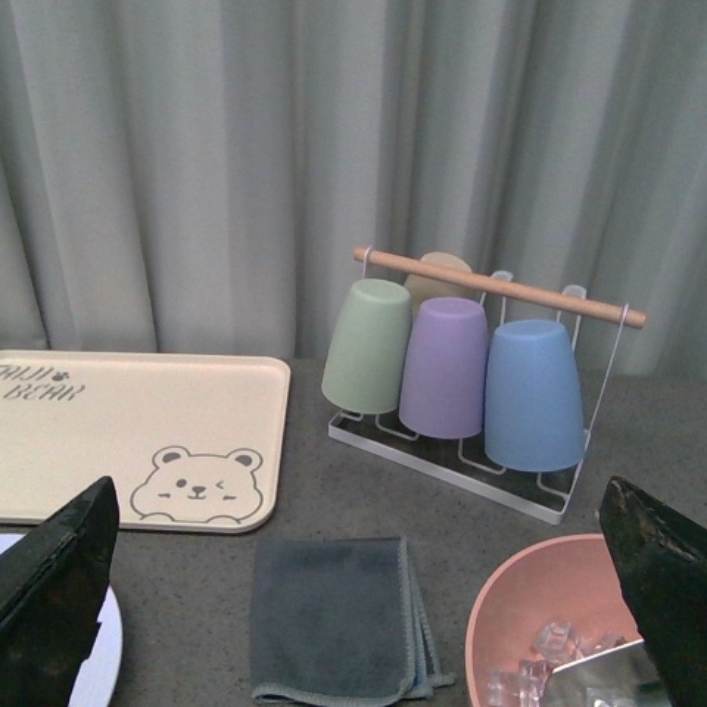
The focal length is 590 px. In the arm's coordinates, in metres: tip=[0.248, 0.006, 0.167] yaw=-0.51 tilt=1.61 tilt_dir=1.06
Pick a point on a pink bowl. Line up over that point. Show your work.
Pink bowl: at (535, 619)
Going straight down, the gripper lands: below the picture
Error right in the picture ≈ 0.135 m
Error up in the picture ≈ 0.173 m
Picture right, in the arm's axes = (cos(yaw), sin(yaw)) = (cos(-0.51), sin(-0.51)) = (0.873, -0.488)
Picture up, in the arm's axes = (-sin(yaw), cos(yaw)) = (0.488, 0.873)
Move = error right × picture right + error up × picture up = 0.135 × (0.873, -0.488) + 0.173 × (0.488, 0.873) = (0.202, 0.085) m
New position = tip + move = (0.248, 0.006) + (0.202, 0.085) = (0.450, 0.091) m
Length of the move = √(0.202² + 0.085²) = 0.219 m
Lined up already (within 0.02 m)? 0.219 ≥ 0.02, so no
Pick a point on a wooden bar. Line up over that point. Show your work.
Wooden bar: at (505, 287)
Going straight down, the gripper lands: below the picture
Error right in the picture ≈ 0.166 m
Error up in the picture ≈ 0.400 m
Picture right, in the arm's axes = (cos(yaw), sin(yaw)) = (cos(-0.51), sin(-0.51)) = (0.873, -0.488)
Picture up, in the arm's axes = (-sin(yaw), cos(yaw)) = (0.488, 0.873)
Move = error right × picture right + error up × picture up = 0.166 × (0.873, -0.488) + 0.400 × (0.488, 0.873) = (0.340, 0.268) m
New position = tip + move = (0.248, 0.006) + (0.340, 0.268) = (0.588, 0.274) m
Length of the move = √(0.340² + 0.268²) = 0.433 m
Lined up already (within 0.02 m)? 0.433 ≥ 0.02, so no
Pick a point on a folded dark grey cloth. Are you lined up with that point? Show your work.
Folded dark grey cloth: at (336, 619)
Going straight down, the gripper lands: below the picture
Error right in the picture ≈ 0.012 m
Error up in the picture ≈ 0.200 m
Picture right, in the arm's axes = (cos(yaw), sin(yaw)) = (cos(-0.51), sin(-0.51)) = (0.873, -0.488)
Picture up, in the arm's axes = (-sin(yaw), cos(yaw)) = (0.488, 0.873)
Move = error right × picture right + error up × picture up = 0.012 × (0.873, -0.488) + 0.200 × (0.488, 0.873) = (0.108, 0.169) m
New position = tip + move = (0.248, 0.006) + (0.108, 0.169) = (0.356, 0.175) m
Length of the move = √(0.108² + 0.169²) = 0.201 m
Lined up (within 0.02 m)? 0.201 ≥ 0.02, so no
